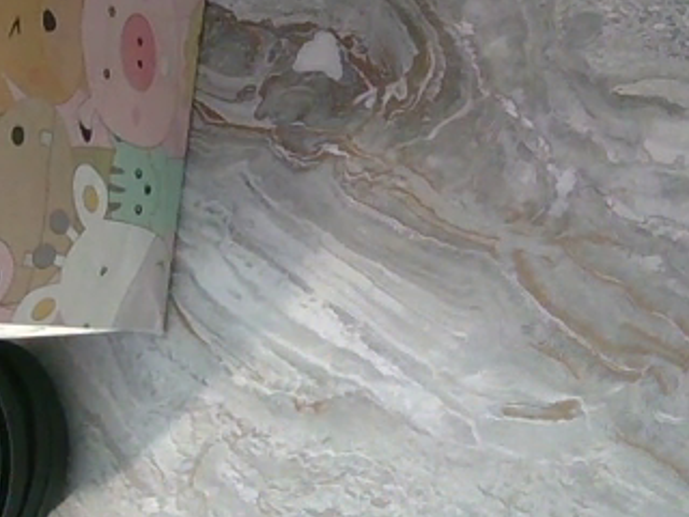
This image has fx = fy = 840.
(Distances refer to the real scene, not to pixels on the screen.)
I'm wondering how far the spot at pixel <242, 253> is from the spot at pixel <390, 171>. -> 2.6 inches
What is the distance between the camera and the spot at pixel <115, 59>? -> 11.4 inches
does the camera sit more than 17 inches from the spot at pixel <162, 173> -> no
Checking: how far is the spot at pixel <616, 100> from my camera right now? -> 10.4 inches
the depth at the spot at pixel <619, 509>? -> 10.0 inches
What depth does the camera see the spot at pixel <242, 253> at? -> 12.5 inches
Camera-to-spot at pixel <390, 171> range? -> 11.6 inches
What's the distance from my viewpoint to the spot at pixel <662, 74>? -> 10.2 inches
